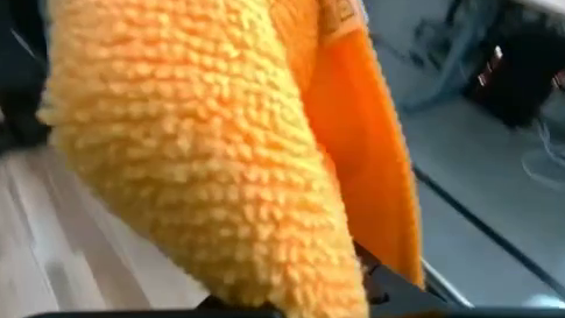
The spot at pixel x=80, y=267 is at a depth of 457 millimeters.
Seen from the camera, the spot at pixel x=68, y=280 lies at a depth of 441 millimeters.
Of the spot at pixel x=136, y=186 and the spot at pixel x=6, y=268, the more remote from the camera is the spot at pixel x=6, y=268.
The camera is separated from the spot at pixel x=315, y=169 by 65 millimeters.
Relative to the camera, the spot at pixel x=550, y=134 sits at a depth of 2628 millimeters.
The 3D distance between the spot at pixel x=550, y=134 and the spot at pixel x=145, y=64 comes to 3161 millimeters.
